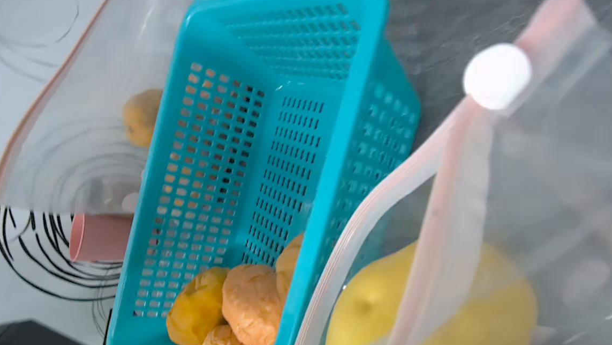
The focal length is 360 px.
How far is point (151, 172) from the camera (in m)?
0.350
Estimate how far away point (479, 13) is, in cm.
24.7
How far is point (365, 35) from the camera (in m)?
0.170
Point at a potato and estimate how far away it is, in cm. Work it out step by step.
Pixel: (194, 317)
Edge pixels: (183, 289), (219, 324)
Apparent size = sqrt((219 - 183)^2 + (324 - 289)^2) = 50 px
True size: about 4.8 cm
Distance from the camera = focal length * true size / apparent size = 360 * 4.8 / 50 = 34.6 cm
